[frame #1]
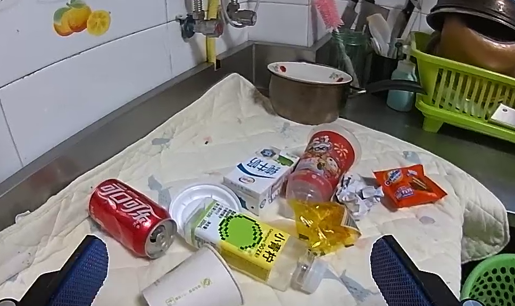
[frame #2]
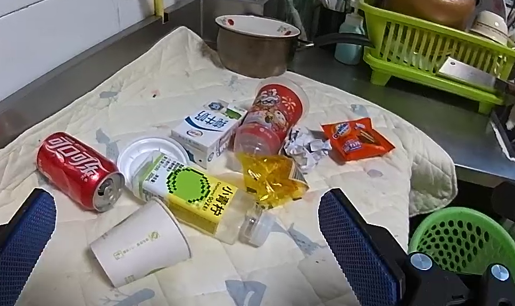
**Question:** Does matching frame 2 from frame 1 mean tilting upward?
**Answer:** No

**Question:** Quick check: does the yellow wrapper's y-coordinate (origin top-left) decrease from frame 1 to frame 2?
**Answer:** Yes

